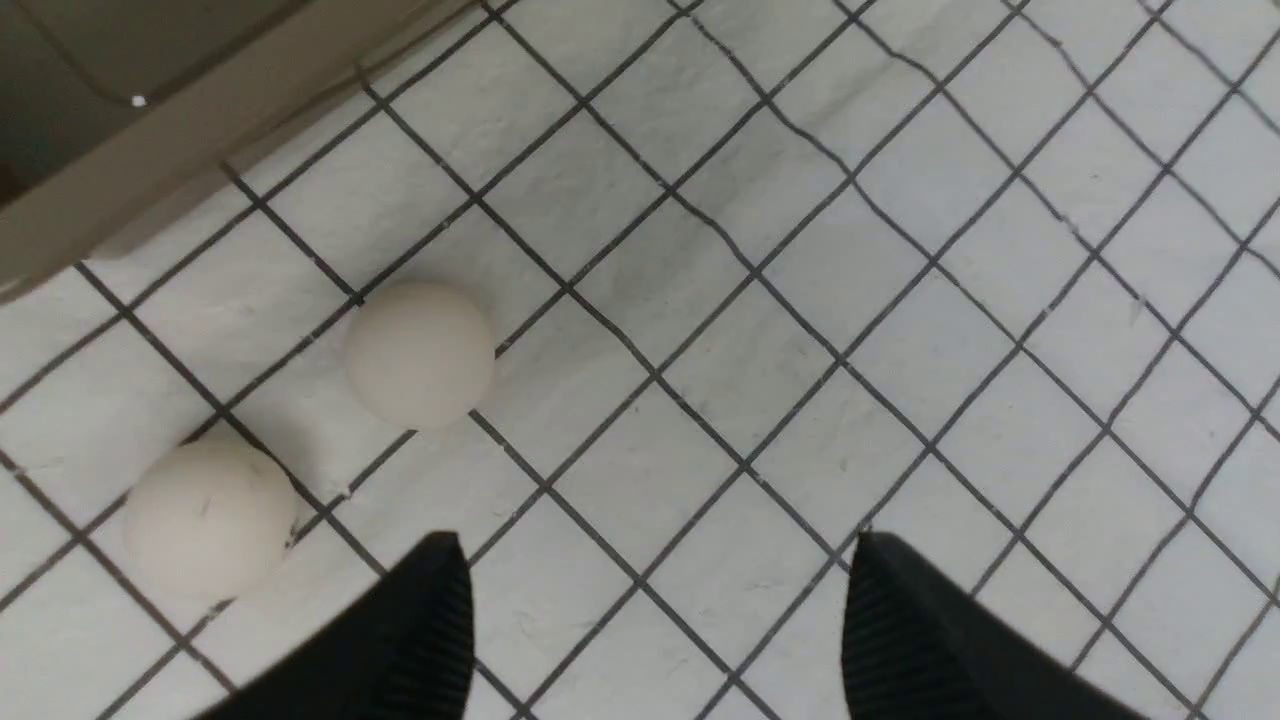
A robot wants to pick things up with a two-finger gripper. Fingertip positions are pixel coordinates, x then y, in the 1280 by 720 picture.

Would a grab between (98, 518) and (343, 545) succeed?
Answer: Yes

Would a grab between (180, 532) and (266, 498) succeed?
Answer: No

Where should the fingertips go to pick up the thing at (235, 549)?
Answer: [[205, 639], [246, 405]]

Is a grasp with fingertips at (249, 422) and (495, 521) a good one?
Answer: No

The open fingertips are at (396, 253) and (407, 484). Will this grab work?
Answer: Yes

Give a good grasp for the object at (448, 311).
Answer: [[311, 393], [529, 338]]

